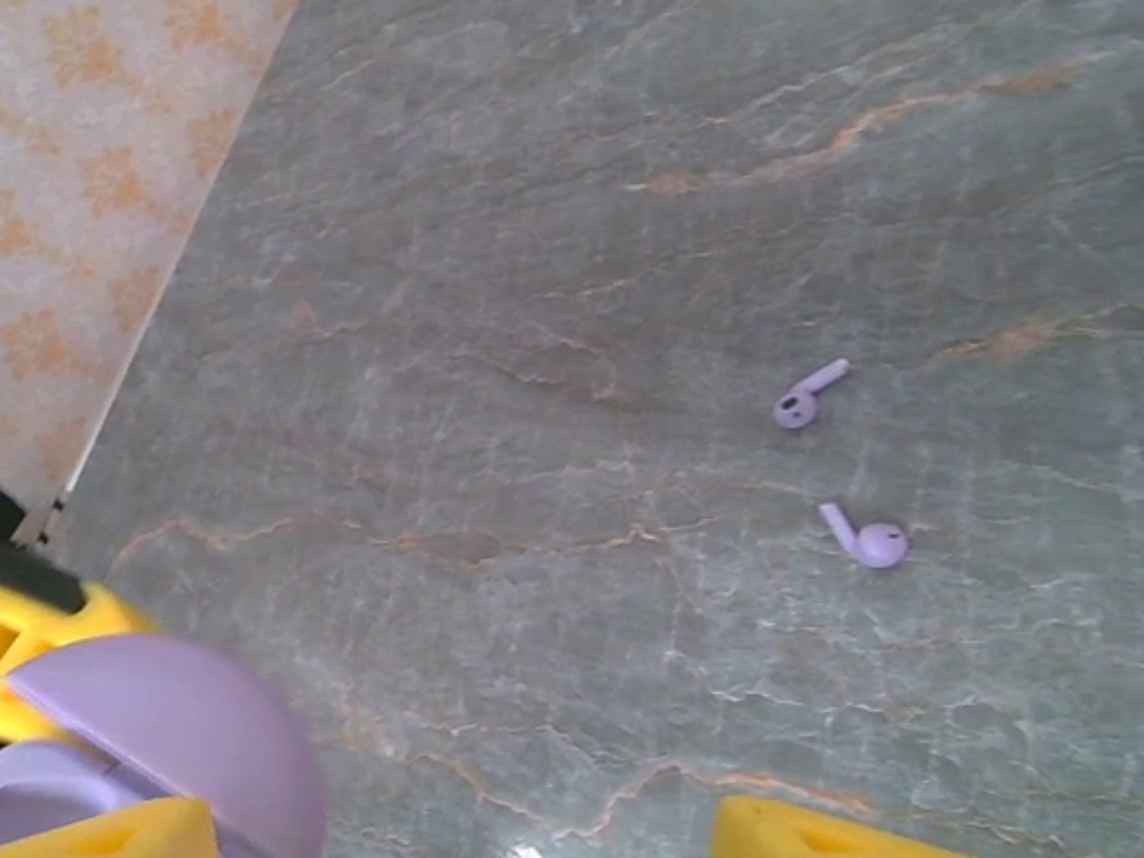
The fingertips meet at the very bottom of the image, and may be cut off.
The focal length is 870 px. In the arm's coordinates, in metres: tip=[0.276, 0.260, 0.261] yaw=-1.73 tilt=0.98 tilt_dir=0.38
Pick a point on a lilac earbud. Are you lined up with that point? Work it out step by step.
Lilac earbud: at (810, 393)
Spot straight below the gripper: (919, 822)
Error right in the picture ≈ -0.011 m
Error up in the picture ≈ 0.152 m
Picture right, in the arm's axes = (cos(yaw), sin(yaw)) = (cos(-1.73), sin(-1.73)) = (-0.159, -0.987)
Picture up, in the arm's axes = (-sin(yaw), cos(yaw)) = (0.987, -0.159)
Move = error right × picture right + error up × picture up = -0.011 × (-0.159, -0.987) + 0.152 × (0.987, -0.159) = (0.152, -0.013) m
Target = tip + move = (0.276, 0.260) + (0.152, -0.013) = (0.428, 0.247) m
Distance to move = √(0.152² + (-0.013)²) = 0.153 m
Lined up (within 0.02 m)? 0.153 ≥ 0.02, so no
